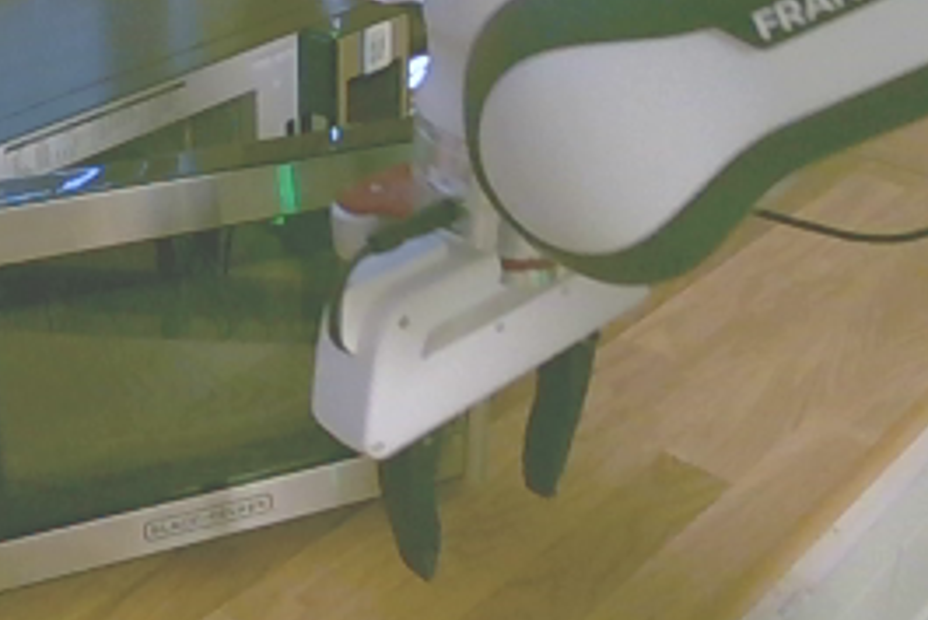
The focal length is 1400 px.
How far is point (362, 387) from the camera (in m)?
0.548
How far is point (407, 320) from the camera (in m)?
0.549
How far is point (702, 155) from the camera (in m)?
0.398
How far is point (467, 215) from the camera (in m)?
0.559
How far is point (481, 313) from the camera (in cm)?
58.6
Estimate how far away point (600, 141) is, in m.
0.407
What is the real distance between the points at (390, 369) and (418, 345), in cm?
1.9
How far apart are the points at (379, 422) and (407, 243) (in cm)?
7.2
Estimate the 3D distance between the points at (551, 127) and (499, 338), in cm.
20.1
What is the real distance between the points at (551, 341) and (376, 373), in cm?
11.4
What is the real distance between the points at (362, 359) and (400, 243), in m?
0.048
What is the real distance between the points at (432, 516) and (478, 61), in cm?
26.3
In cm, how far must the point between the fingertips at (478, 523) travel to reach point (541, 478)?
4.2
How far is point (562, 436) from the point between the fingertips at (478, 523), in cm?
5.9
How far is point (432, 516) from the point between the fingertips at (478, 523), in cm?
6.0
